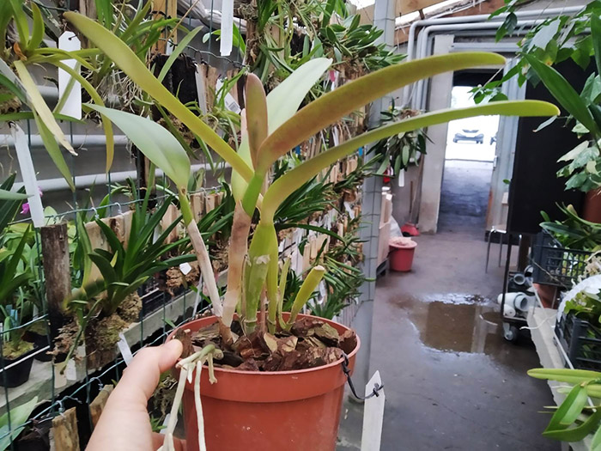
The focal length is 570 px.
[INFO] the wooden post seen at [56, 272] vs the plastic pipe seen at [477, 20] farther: the plastic pipe
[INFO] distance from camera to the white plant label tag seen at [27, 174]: 0.614 metres
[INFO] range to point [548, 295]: 2.102 metres
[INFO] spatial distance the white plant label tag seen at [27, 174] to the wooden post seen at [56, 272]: 0.133 metres
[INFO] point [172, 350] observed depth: 0.617 metres
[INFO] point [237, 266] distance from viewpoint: 0.655 metres
